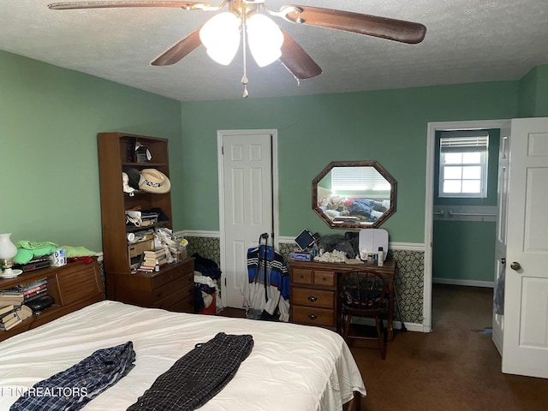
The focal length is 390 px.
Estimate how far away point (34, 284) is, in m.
2.536
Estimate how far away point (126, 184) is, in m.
3.254
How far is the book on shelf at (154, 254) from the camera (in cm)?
339.6
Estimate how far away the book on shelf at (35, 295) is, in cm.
256.2
